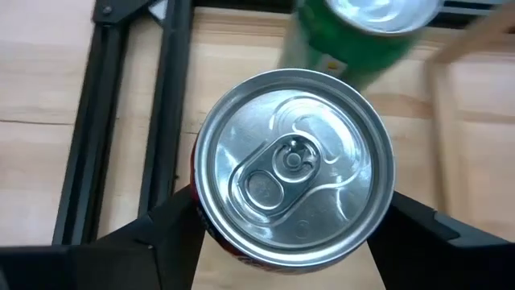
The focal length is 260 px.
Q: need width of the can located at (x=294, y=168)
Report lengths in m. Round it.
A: about 0.06 metres
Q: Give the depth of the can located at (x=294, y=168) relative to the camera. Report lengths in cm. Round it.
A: about 8 centimetres
